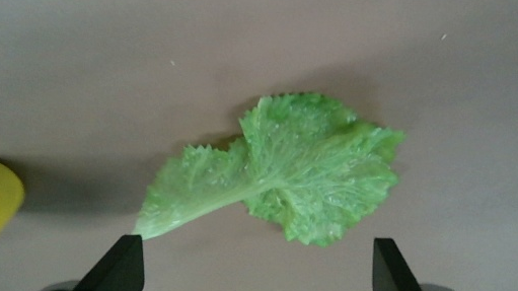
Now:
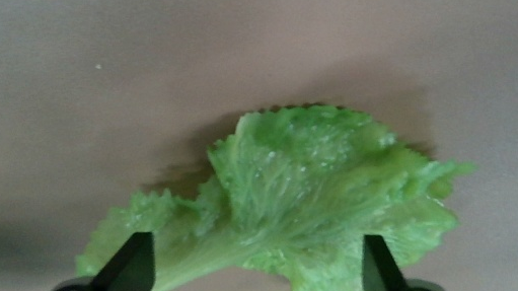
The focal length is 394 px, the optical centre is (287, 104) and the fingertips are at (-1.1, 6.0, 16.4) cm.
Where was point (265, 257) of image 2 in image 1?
[266, 207]
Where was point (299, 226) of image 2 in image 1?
[293, 173]
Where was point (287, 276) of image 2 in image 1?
[280, 221]
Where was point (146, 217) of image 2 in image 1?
[193, 163]
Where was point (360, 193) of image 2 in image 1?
[333, 149]
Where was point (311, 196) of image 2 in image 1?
[302, 154]
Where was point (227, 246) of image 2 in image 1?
[246, 185]
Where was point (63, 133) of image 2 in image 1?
[139, 107]
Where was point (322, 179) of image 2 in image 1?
[309, 144]
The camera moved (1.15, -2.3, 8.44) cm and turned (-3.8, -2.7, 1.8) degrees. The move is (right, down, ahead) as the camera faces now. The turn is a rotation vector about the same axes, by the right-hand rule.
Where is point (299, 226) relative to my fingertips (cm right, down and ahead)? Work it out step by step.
Match in image 1: (293, 173)
Lens distortion: small
Without the rotation = (293, 173) rotated by (3.8, 2.7, -1.8) degrees = (313, 146)
Disparity in y = 146 − 226 = -80 px
Pixels from centre = 146 − 104 = 42 px
Depth = (focal length × move down − pixels from centre × move ahead) / disparity = (394 × (-2.3) − 42 × 8.44) / (-80) = (-906.2 − 354.48) / (-80) = -1260.68 / (-80) = 15.8 cm
Right of the camera = (x − centre x) × depth / focal length = (299 − 287) × 15.8 / 394 = 0.5 cm
Down from the camera = (y − centre y) × depth / focal length = (226 − 104) × 15.8 / 394 = 4.9 cm
From the fingertips = (right, down, depth) − fingertips = (0.5, 4.9, 15.8) − (-1.1, 6.0, 16.4) = (1.6, -1.1, -0.6) cm
Would the fingertips close on that exact spot? maybe
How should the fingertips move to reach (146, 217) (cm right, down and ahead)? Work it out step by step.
Match in image 1: (193, 163)
Lens distortion: small
Without the rotation = (193, 163) rotated by (3.8, 2.7, -1.8) degrees = (215, 139)
Disparity in y = 139 − 217 = -78 px
Pixels from centre = 139 − 104 = 35 px
Depth = (focal length × move down − pixels from centre × move ahead) / disparity = (394 × (-2.3) − 35 × 8.44) / (-78) = (-906.2 − 295.4) / (-78) = -1201.6 / (-78) = 15.4 cm
Right of the camera = (x − centre x) × depth / focal length = (146 − 287) × 15.4 / 394 = -5.5 cm
Down from the camera = (y − centre y) × depth / focal length = (217 − 104) × 15.4 / 394 = 4.4 cm
From the fingertips = (right, down, depth) − fingertips = (-5.5, 4.4, 15.4) − (-1.1, 6.0, 16.4) = (-4.4, -1.6, -1.0) cm
Would the fingertips close on that exact spot? maybe
